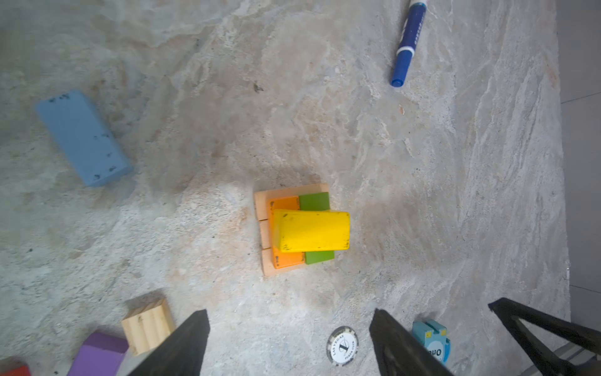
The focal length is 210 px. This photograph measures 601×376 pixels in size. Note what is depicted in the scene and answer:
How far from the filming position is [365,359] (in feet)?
0.823

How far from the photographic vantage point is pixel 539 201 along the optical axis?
346mm

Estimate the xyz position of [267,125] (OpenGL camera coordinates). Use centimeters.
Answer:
(-2.3, 6.9, -20.9)

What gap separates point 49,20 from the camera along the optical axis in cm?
15.8

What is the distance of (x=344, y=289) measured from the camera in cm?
24.0

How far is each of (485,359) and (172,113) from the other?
1.689 ft

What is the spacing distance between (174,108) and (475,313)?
1.495 ft

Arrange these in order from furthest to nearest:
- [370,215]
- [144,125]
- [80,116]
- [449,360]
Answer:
[449,360], [370,215], [144,125], [80,116]

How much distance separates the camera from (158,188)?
0.182 metres

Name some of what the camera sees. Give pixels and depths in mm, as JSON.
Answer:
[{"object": "yellow bar", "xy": [312, 231], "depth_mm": 161}, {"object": "orange bar", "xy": [285, 203], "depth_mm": 186}, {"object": "green bar", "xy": [314, 201], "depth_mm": 194}]

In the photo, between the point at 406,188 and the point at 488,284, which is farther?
the point at 488,284

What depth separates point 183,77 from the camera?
186 millimetres

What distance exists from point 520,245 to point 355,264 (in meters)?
0.306

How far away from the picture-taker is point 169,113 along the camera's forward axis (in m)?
0.183

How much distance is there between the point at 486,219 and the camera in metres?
0.308

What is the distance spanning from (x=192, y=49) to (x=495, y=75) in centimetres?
40.6

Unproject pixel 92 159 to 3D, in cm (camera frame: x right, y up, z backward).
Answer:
(-14.7, 2.9, -15.6)

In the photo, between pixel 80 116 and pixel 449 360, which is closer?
pixel 80 116
